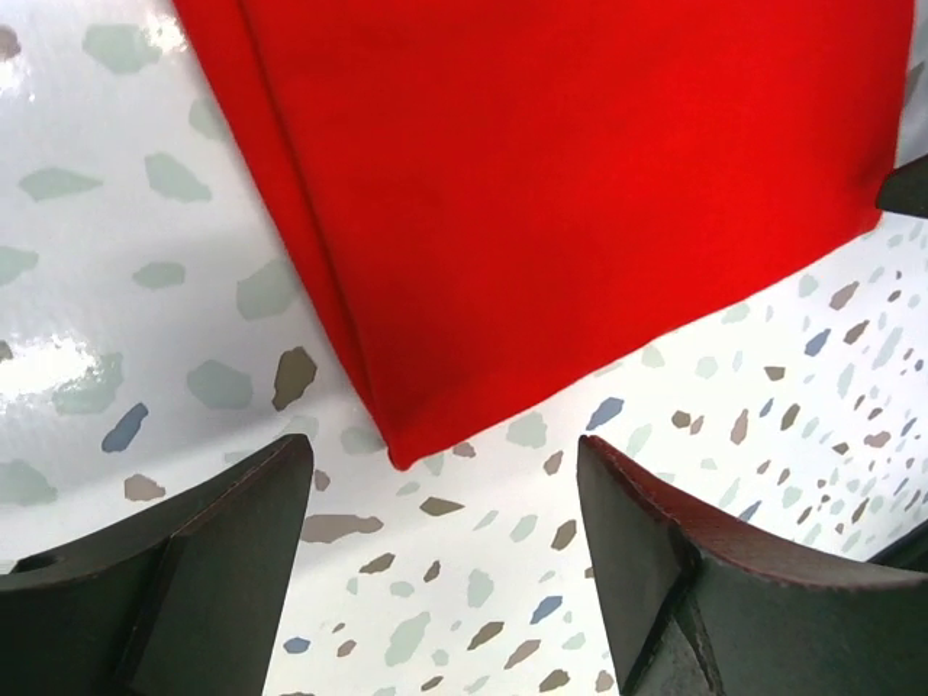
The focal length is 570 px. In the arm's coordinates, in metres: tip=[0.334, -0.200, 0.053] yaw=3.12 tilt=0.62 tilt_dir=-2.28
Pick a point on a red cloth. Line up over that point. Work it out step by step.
Red cloth: pixel (514, 189)
Where the gripper would land: (401, 395)
Gap right in the image ≈ 0.038 m
Gap up in the image ≈ 0.061 m
Image right, in the arm's axes = (cos(yaw), sin(yaw)) = (cos(3.12), sin(3.12)) = (-1.000, 0.022)
Image up, in the arm's axes = (-sin(yaw), cos(yaw)) = (-0.022, -1.000)
Move = gap right × image right + gap up × image up = 0.038 × (-1.000, 0.022) + 0.061 × (-0.022, -1.000) = (-0.039, -0.060) m
Goal = tip + move = (0.334, -0.200) + (-0.039, -0.060) = (0.295, -0.260) m
Distance to move = √((-0.039)² + (-0.060)²) = 0.072 m
Lined up before moving (within 0.02 m)? 0.072 ≥ 0.02, so no
